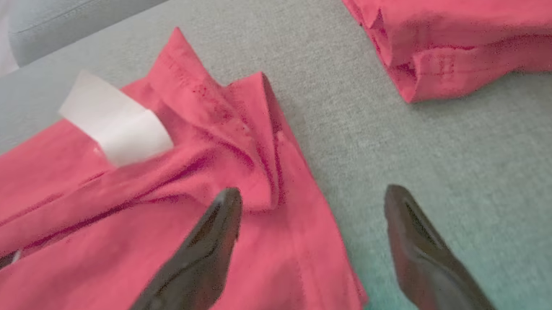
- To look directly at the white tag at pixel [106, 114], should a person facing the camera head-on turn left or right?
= right
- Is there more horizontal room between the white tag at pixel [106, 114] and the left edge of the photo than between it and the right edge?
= no
